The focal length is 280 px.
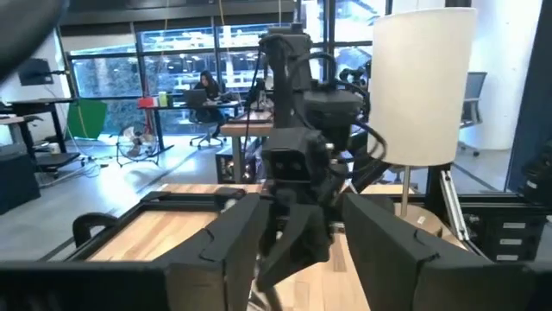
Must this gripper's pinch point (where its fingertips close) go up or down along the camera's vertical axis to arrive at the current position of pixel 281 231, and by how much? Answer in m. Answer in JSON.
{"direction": "down", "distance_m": 0.046}

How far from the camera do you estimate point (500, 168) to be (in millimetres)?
3183

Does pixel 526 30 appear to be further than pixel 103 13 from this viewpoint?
No

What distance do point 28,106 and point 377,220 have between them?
4486 millimetres

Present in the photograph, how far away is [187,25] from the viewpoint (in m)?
4.391

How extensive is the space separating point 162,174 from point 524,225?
11.841 ft

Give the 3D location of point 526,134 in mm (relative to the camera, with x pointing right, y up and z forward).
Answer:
(2227, 213, 2473)

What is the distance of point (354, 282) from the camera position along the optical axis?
1.507 ft

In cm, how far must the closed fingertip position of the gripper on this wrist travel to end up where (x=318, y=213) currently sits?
14.7

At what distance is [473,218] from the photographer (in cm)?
66.3

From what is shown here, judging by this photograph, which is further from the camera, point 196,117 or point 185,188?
point 196,117

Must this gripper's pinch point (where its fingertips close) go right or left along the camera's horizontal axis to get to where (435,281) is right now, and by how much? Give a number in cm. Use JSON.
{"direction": "right", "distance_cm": 2.1}

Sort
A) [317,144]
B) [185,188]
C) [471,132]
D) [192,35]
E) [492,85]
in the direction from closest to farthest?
1. [317,144]
2. [185,188]
3. [492,85]
4. [471,132]
5. [192,35]

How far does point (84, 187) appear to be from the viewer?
3.242m

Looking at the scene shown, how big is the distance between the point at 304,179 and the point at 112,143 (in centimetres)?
516.9

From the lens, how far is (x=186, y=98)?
3.884 meters

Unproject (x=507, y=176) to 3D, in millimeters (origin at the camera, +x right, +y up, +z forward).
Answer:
(2268, -182, 2728)

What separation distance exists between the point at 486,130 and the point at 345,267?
402.8 centimetres

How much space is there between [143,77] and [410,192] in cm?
490.3

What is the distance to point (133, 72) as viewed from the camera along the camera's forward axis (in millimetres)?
4630

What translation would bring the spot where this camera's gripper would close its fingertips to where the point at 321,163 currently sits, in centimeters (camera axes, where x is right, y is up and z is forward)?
(3.2, 1.4, 16.5)

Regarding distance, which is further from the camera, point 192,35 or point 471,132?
point 192,35

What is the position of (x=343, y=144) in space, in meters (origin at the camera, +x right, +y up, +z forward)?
(0.077, 0.016, 0.328)

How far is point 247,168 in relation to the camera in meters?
2.604

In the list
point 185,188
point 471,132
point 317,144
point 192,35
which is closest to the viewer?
point 317,144

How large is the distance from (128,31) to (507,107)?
5480 millimetres

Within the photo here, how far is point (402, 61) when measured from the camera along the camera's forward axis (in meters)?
0.455
